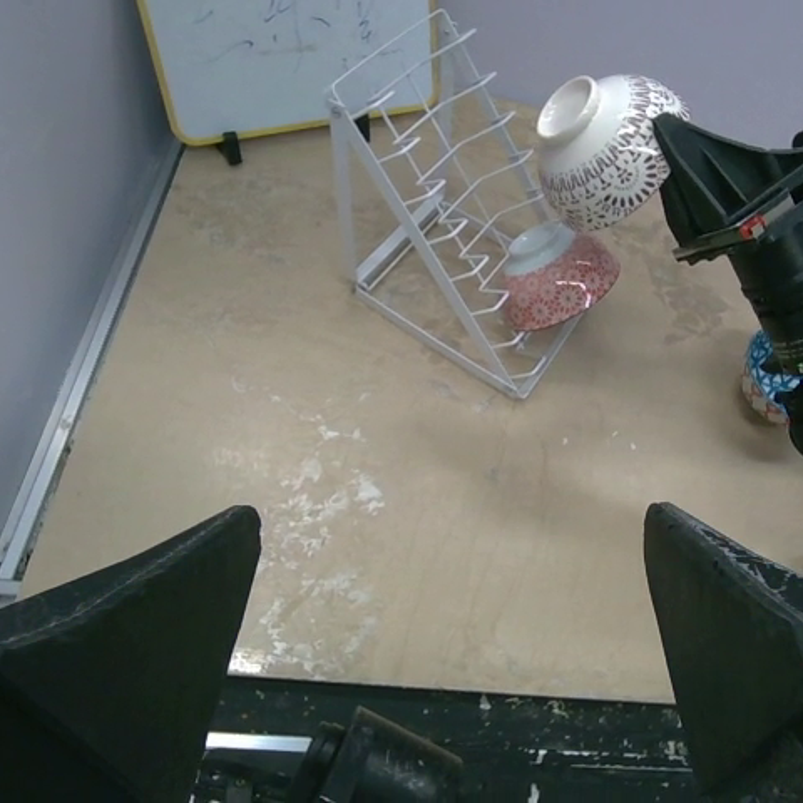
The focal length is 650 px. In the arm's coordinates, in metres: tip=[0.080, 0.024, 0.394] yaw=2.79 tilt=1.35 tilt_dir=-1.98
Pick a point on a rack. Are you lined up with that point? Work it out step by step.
Rack: at (484, 342)
Spot straight below the gripper: (340, 690)
Gap right in the image ≈ 0.092 m
Gap up in the image ≈ 0.284 m
Image right, in the arm's axes = (cos(yaw), sin(yaw)) = (cos(2.79), sin(2.79)) = (-0.939, 0.344)
Image up, in the arm's axes = (-sin(yaw), cos(yaw)) = (-0.344, -0.939)
Move = gap right × image right + gap up × image up = 0.092 × (-0.939, 0.344) + 0.284 × (-0.344, -0.939) = (-0.184, -0.235) m
Goal = tip + move = (0.080, 0.024) + (-0.184, -0.235) = (-0.104, -0.211) m
Distance to move = √((-0.184)² + (-0.235)²) = 0.298 m
Lined up (within 0.02 m)? 0.298 ≥ 0.02, so no
